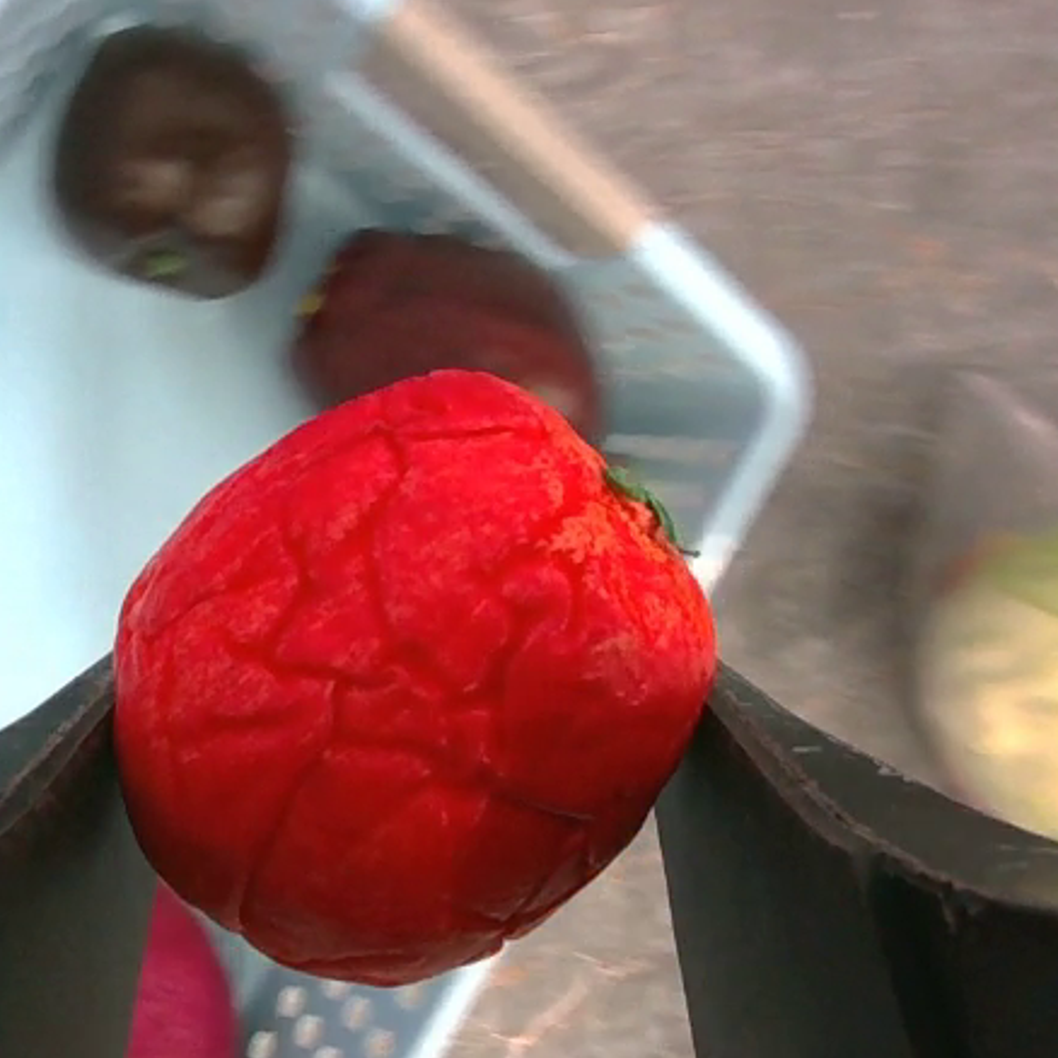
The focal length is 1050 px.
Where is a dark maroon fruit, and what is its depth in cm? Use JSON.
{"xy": [175, 141], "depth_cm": 24.0}
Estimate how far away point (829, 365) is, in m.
0.385
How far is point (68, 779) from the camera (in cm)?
9.6
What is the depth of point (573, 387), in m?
0.261
